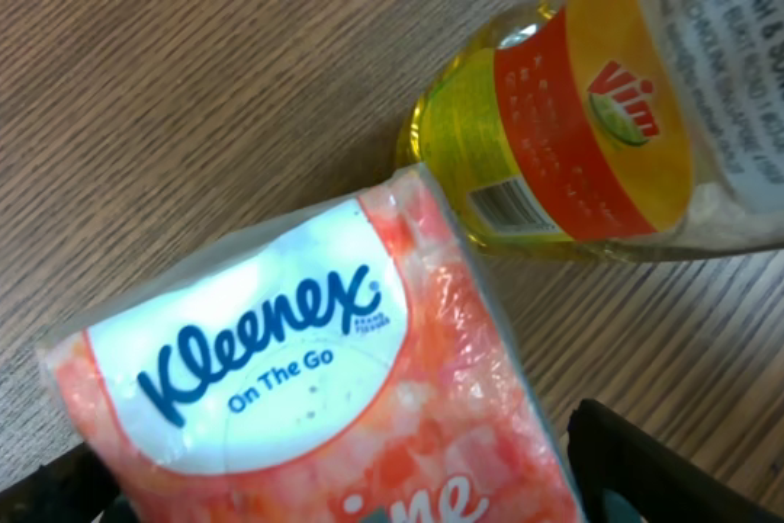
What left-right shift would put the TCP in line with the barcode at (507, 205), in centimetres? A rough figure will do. right by 3 centimetres
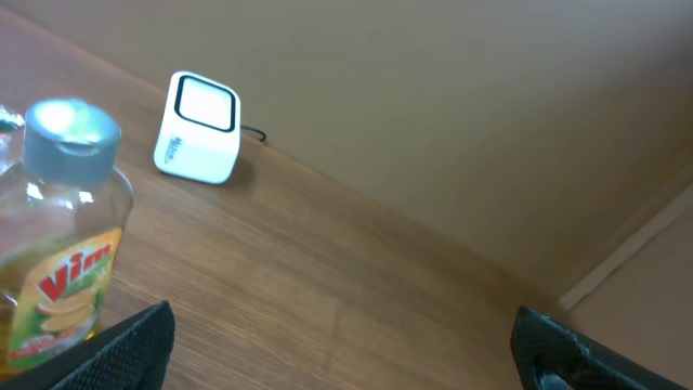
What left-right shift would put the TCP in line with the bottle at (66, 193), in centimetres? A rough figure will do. left by 12 centimetres
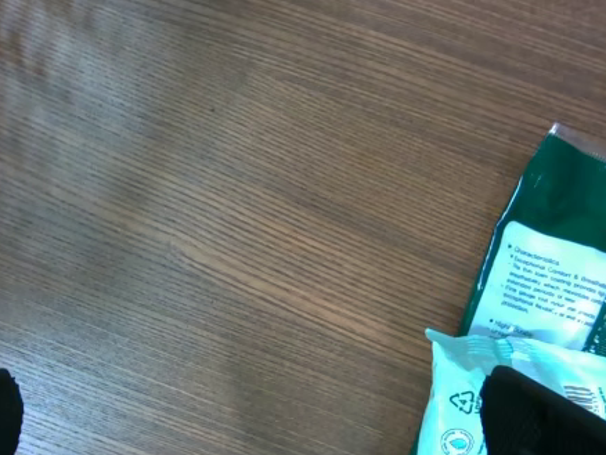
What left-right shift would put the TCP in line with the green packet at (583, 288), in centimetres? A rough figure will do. right by 15 centimetres
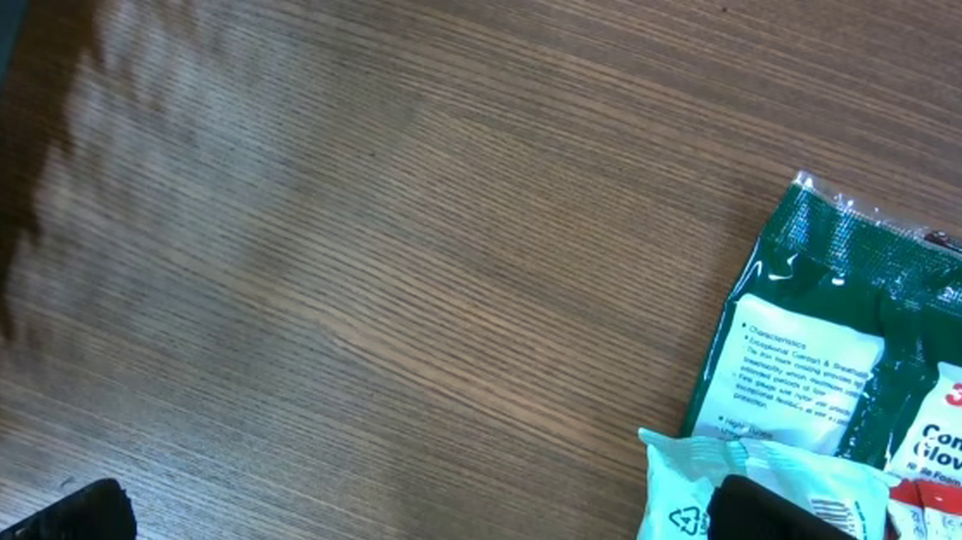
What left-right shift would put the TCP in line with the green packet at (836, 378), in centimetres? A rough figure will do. right by 15 centimetres
